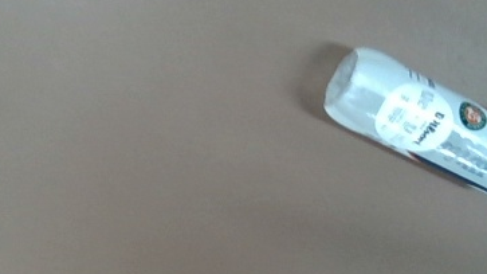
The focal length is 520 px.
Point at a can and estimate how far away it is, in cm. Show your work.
Position in the image: (380, 98)
Edges: (422, 162), (457, 94)
Span in pixels = sqrt((457 - 422)^2 + (162 - 94)^2) = 76 px
True span ≈ 6.9 cm
Distance = focal length * true span / span in pixels = 520 * 6.9 / 76 = 47.2 cm
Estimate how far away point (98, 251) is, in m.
0.576
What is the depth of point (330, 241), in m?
0.577
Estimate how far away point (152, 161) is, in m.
0.549
